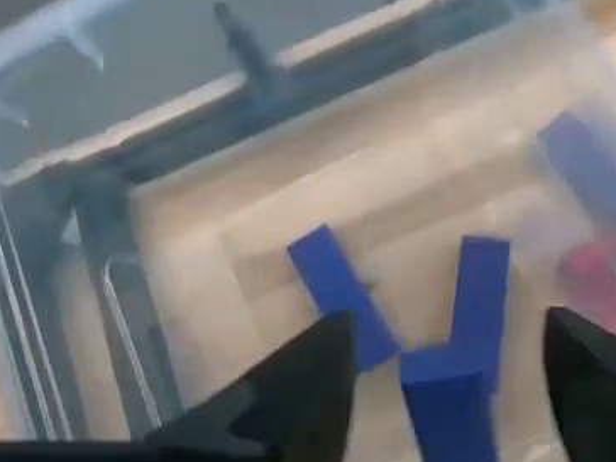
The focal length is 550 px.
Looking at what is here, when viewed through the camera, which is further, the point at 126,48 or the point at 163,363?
the point at 163,363

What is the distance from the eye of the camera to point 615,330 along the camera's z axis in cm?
25.0

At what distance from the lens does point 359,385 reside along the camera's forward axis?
28.1cm

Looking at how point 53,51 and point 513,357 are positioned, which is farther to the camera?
point 513,357

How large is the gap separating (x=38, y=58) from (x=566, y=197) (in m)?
0.240

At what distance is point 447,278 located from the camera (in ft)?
0.928

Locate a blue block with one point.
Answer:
(451, 422)

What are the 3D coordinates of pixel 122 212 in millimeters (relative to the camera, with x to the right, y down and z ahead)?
(-106, -11, 346)

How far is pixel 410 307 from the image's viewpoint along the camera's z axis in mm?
285

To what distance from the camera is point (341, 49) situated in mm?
325

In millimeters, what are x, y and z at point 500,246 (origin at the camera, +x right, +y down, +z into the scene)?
(96, 8, 263)

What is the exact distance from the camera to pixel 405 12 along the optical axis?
1.046 feet

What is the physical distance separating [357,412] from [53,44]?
0.204 meters

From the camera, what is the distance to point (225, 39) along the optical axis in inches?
8.63

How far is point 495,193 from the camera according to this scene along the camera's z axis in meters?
0.287

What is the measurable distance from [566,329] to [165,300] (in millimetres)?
271

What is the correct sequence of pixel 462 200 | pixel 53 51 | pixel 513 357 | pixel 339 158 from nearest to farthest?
pixel 53 51 < pixel 513 357 < pixel 462 200 < pixel 339 158

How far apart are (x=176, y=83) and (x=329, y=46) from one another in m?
0.126
